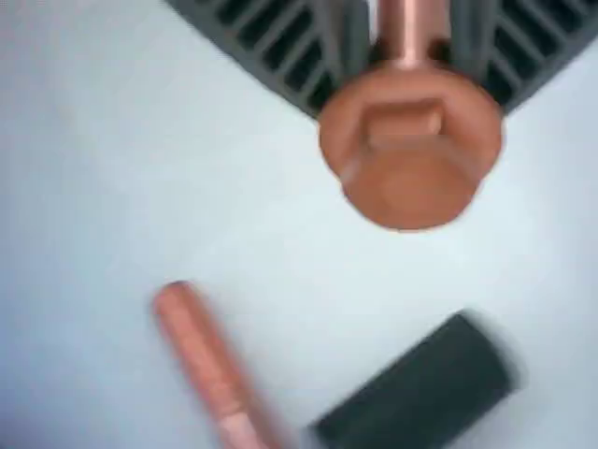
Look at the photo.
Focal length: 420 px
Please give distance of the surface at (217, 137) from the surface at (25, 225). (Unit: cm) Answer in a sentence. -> I get 11.0 cm.
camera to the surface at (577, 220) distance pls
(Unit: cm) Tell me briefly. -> 20.1 cm, roughly.
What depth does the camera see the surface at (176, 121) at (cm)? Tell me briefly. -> Somewhere near 19.4 cm.
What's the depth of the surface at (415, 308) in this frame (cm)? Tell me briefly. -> Around 22.1 cm.
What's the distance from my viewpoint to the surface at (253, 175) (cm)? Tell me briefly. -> 20.1 cm, roughly.
